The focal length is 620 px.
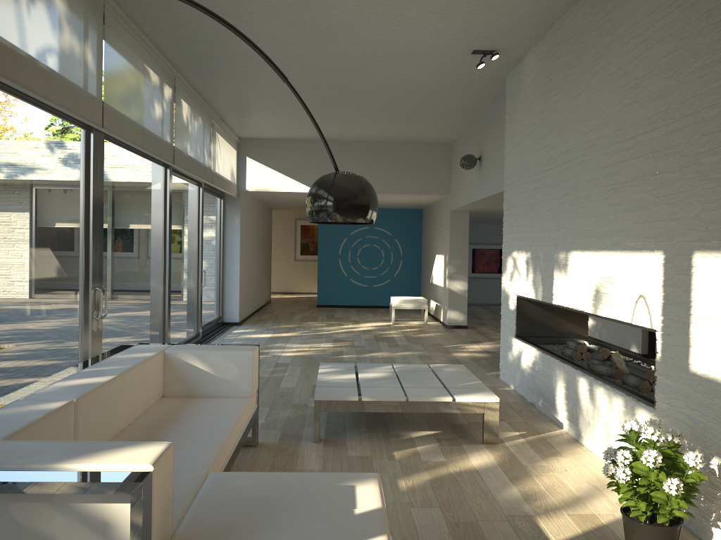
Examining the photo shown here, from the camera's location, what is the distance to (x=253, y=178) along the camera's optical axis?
33.3 feet

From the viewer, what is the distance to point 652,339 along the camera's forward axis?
7631mm

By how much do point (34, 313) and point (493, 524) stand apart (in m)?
2.76

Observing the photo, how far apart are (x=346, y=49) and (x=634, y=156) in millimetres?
2935

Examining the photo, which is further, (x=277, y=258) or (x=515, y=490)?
(x=277, y=258)

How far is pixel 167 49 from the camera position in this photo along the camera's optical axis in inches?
222

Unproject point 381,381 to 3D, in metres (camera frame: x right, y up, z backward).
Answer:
(0.15, -0.88, -4.58)

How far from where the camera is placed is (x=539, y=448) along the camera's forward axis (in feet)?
13.3

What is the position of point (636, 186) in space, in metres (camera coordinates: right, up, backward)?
(1.53, 0.42, -3.45)

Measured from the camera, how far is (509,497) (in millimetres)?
3231

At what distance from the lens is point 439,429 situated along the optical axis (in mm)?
4449

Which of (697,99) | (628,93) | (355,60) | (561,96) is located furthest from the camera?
(355,60)

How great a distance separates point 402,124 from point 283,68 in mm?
2970

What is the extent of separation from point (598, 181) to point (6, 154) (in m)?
3.45

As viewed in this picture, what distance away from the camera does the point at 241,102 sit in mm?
7628

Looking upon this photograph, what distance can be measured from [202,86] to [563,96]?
403 centimetres

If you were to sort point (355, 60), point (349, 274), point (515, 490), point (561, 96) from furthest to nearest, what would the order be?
point (349, 274) > point (355, 60) > point (561, 96) > point (515, 490)

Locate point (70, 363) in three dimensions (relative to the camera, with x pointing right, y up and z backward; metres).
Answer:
(-1.90, -0.66, -4.09)

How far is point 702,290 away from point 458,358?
476 cm

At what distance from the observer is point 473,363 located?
7.09m

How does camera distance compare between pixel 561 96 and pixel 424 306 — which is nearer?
pixel 561 96

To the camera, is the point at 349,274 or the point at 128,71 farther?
the point at 349,274

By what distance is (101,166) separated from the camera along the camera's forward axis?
4463 mm
